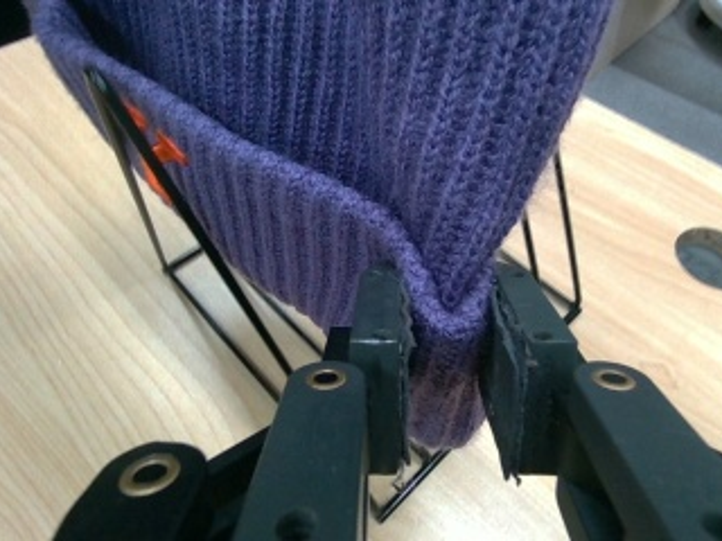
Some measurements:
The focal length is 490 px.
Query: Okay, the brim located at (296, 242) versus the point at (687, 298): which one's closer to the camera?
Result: the brim located at (296, 242)
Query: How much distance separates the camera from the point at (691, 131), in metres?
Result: 1.198 m
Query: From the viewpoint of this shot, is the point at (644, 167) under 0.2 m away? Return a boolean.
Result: false
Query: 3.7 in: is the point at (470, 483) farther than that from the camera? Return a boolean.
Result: true
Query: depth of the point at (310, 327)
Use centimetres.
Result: 27.6 cm
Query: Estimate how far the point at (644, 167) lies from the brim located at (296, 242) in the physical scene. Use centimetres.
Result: 31.4 cm
